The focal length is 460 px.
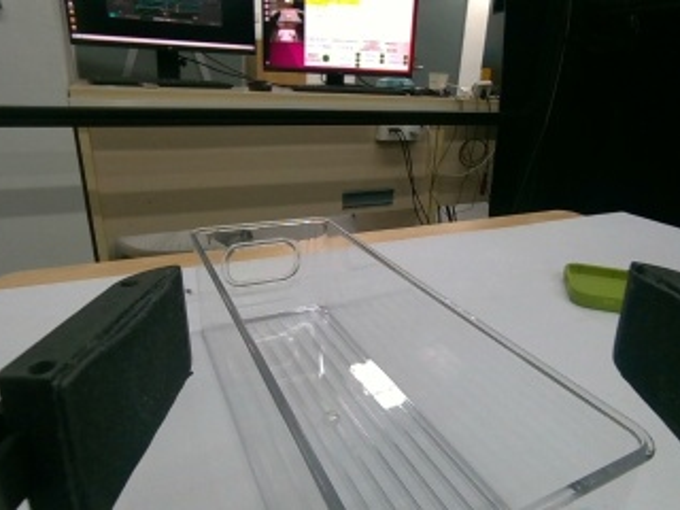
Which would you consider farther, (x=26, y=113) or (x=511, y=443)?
(x=26, y=113)

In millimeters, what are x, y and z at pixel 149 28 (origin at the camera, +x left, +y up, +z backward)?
(651, 776, -1585)

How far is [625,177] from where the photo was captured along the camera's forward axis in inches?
58.21

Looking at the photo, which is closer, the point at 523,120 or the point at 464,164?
the point at 523,120

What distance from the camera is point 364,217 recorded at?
1802 millimetres

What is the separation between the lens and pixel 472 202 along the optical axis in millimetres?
1934

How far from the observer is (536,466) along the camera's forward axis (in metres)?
0.180

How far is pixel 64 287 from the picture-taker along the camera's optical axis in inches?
15.36

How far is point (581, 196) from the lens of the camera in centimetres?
162.8

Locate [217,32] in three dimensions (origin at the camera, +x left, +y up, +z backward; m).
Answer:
(0.442, 0.805, -1.672)

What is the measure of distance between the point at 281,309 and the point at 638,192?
4.894 feet

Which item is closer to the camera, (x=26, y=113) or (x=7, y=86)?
(x=26, y=113)

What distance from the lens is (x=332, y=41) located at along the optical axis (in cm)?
180.2

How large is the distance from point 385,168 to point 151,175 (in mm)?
802

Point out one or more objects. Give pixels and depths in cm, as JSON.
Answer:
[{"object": "tray", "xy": [400, 392], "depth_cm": 27.4}]

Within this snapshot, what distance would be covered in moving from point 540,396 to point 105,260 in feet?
4.800

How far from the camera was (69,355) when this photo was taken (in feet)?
0.202

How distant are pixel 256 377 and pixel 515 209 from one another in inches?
60.89
